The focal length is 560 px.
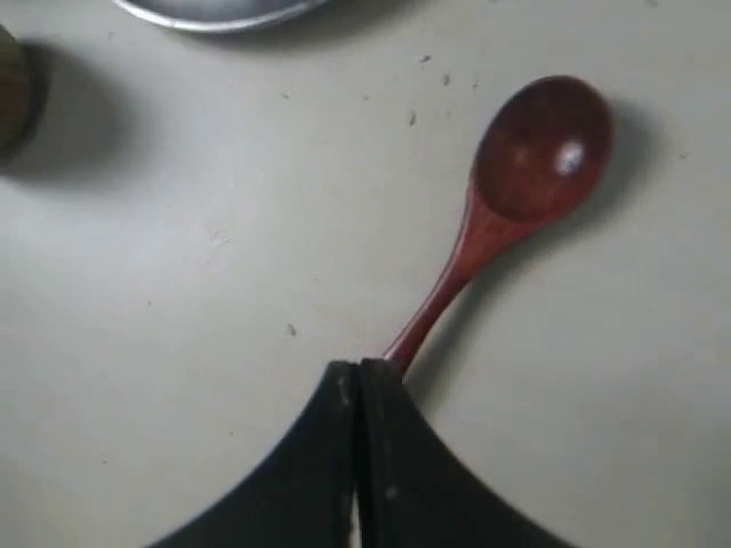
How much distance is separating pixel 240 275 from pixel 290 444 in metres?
0.16

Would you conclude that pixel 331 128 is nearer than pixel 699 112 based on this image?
No

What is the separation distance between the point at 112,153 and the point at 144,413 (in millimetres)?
116

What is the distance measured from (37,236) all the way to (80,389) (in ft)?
0.24

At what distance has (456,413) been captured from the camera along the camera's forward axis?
0.20 meters

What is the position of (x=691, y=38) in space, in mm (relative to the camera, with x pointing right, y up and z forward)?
(111, 72, 192)

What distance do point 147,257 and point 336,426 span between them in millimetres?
183

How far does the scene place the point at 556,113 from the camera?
185 mm

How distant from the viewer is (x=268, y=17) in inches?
8.85

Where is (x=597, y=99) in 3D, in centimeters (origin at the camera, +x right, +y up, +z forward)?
(7.5, 4.8, 18.2)

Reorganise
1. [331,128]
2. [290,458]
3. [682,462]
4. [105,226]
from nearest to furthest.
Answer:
[290,458], [682,462], [331,128], [105,226]

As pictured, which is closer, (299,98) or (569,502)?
(569,502)

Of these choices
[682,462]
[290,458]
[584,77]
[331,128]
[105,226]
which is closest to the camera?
[290,458]

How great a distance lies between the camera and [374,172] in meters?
0.22

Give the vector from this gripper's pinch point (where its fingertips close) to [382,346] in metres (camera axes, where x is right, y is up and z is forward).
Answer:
(0.007, -0.004, 0.092)

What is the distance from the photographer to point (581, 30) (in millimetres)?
203

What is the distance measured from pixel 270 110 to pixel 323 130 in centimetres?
2.6

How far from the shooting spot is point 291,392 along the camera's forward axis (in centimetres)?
22.1

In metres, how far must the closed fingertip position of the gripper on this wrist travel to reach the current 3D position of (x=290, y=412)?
0.11

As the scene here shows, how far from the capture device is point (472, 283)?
0.20 metres

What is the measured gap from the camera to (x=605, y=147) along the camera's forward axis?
0.18 meters

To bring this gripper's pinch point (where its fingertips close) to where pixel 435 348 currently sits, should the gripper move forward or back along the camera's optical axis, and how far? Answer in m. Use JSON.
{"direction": "forward", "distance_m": 0.086}

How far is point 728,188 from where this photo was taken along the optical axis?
0.604 feet

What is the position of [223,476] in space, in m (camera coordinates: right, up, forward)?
(-0.056, -0.090, 0.226)

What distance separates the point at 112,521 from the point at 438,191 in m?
0.19

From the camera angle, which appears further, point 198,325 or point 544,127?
point 198,325

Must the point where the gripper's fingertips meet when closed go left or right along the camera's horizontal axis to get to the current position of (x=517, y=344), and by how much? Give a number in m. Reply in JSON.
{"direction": "right", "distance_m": 0.055}
